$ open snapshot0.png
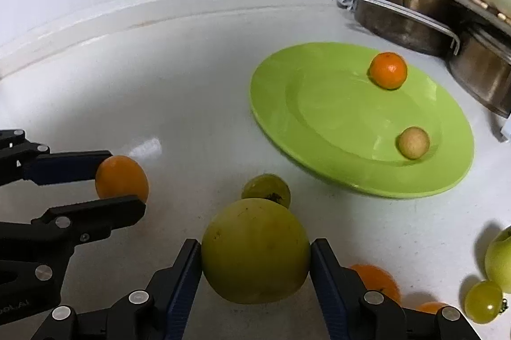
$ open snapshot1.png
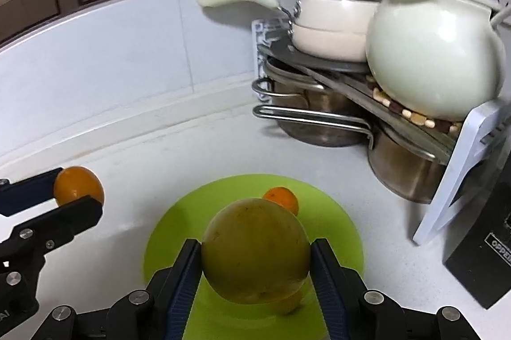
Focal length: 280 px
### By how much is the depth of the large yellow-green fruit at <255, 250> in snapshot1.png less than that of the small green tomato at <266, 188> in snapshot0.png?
55 mm

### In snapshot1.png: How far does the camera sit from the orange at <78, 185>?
about 129 mm

